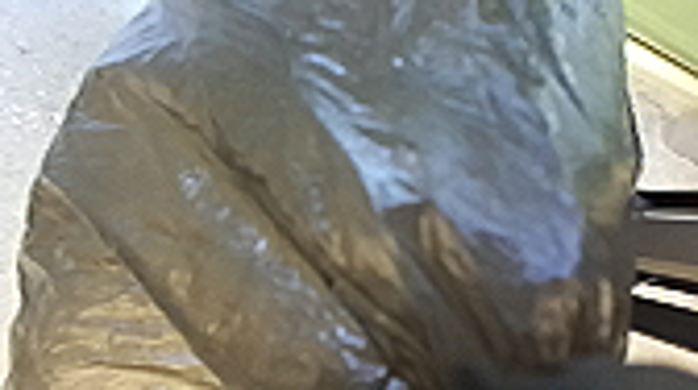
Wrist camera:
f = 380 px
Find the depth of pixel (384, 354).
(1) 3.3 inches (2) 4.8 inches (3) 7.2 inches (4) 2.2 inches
(2) 4.8 inches
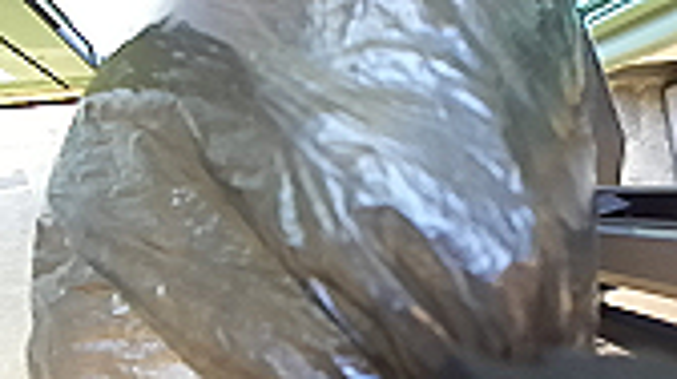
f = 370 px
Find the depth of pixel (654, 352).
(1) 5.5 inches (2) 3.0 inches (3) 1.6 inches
(1) 5.5 inches
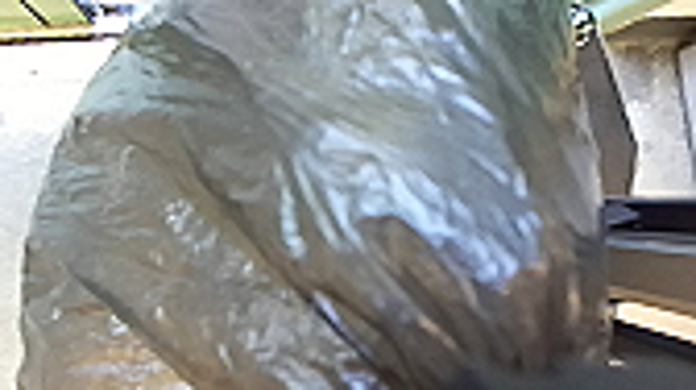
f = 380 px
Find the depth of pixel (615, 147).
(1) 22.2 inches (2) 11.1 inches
(1) 22.2 inches
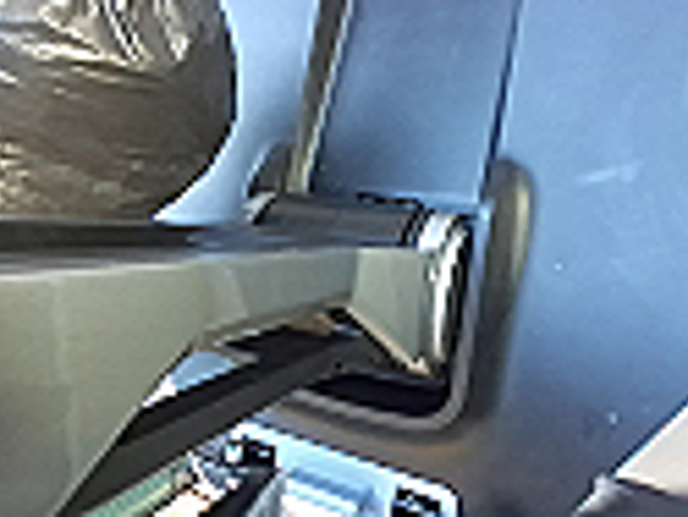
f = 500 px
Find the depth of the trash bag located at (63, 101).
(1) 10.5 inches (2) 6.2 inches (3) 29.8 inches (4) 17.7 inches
(1) 10.5 inches
